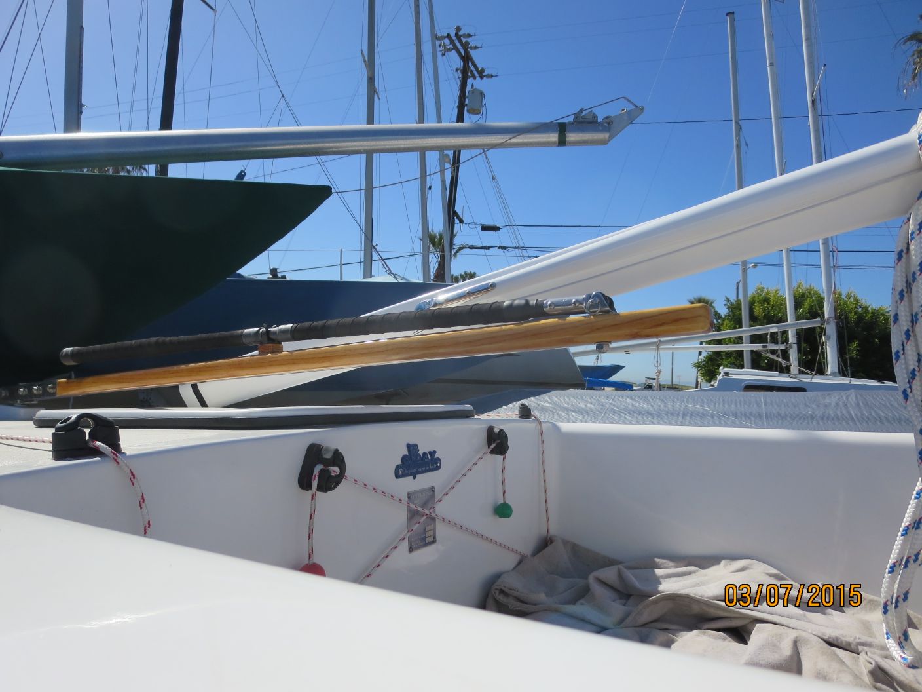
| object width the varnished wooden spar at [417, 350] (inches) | 1.4 |
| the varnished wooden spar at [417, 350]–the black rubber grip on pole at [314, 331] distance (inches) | 9.2 |
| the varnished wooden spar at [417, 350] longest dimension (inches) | 38.4 |
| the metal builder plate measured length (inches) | 3.9 |
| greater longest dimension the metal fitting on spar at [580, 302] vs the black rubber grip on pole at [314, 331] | black rubber grip on pole |
